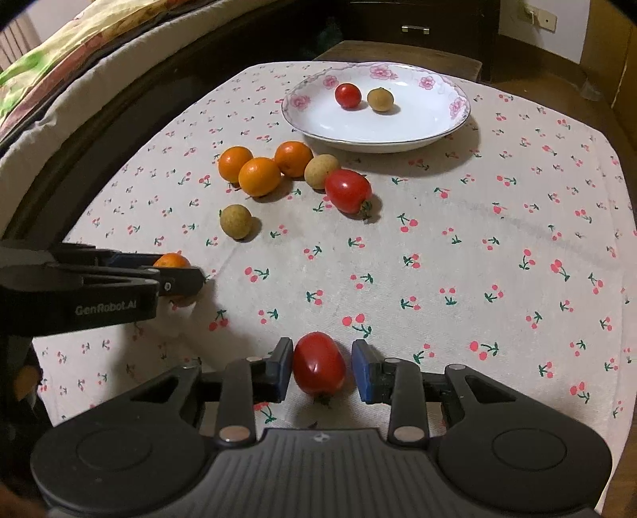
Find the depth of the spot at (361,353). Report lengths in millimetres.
117
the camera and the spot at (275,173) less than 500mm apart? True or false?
true
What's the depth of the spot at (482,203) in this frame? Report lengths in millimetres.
207
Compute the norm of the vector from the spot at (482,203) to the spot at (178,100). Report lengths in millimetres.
492
